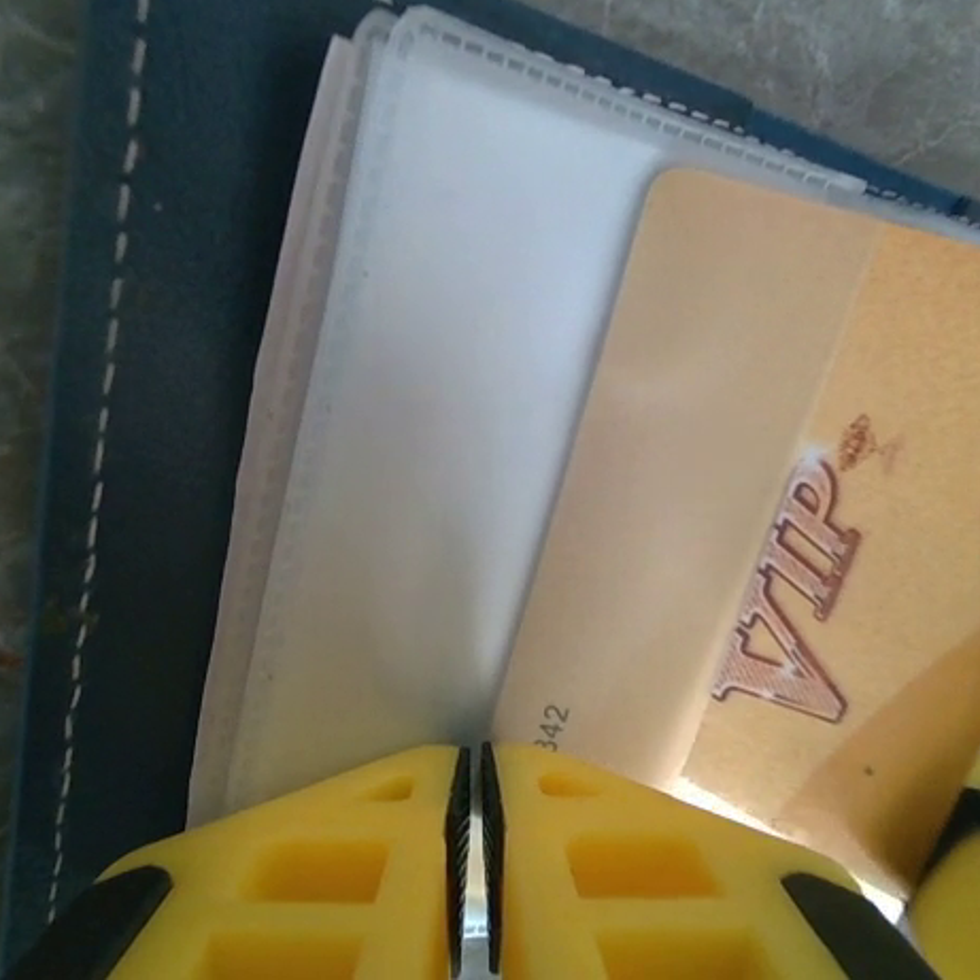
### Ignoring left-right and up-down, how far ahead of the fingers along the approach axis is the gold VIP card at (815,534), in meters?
approx. 0.006 meters

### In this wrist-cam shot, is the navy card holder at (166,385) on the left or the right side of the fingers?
left

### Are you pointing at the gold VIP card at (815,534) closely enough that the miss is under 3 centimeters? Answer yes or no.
no

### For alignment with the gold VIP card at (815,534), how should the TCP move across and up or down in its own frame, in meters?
right: 0.035 meters, up: 0.029 meters

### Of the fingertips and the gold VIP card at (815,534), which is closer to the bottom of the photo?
the fingertips

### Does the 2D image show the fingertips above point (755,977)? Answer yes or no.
yes

